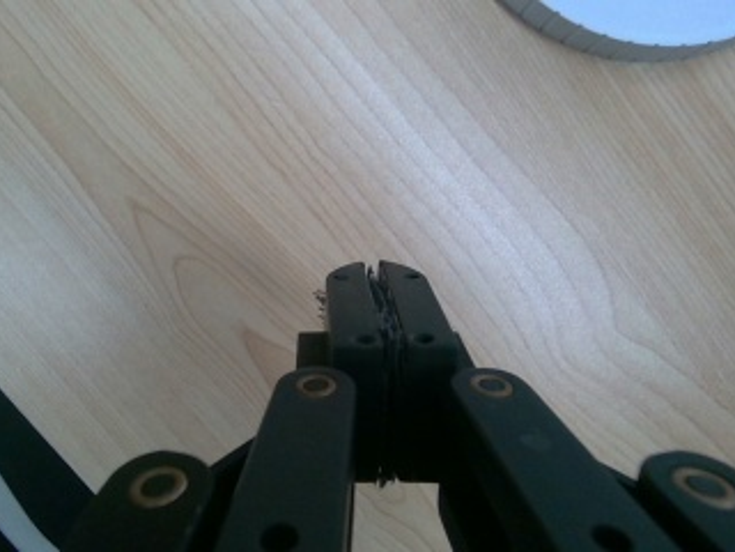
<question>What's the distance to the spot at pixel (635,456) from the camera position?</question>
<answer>The spot at pixel (635,456) has a depth from the camera of 22.5 centimeters.</answer>
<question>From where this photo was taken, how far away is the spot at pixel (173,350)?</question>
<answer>The photo places the spot at pixel (173,350) at a depth of 21.0 centimeters.</answer>
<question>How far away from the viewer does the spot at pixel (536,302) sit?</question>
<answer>The photo places the spot at pixel (536,302) at a depth of 21.7 centimeters.</answer>
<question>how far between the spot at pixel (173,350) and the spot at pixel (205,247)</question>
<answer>A string stretched from the spot at pixel (173,350) to the spot at pixel (205,247) would measure 4.7 centimeters.</answer>
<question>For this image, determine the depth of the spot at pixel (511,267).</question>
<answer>From where the picture was taken, the spot at pixel (511,267) is about 21.5 centimeters away.</answer>
